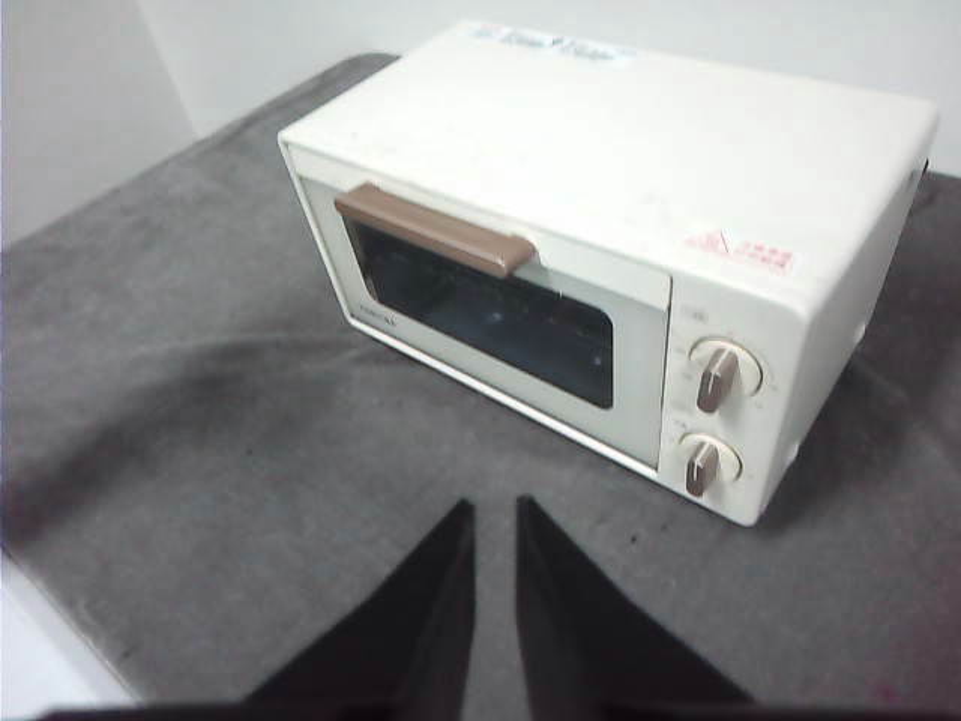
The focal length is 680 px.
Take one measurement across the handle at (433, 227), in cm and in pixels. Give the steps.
True size ≈ 2.3 cm
Endpoints: (426, 249), (439, 212)
Size in the image = √((439 − 426)² + (249 − 212)²) = 39 px
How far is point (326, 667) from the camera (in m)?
0.072
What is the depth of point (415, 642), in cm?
7.6
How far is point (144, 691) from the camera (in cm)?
41.4
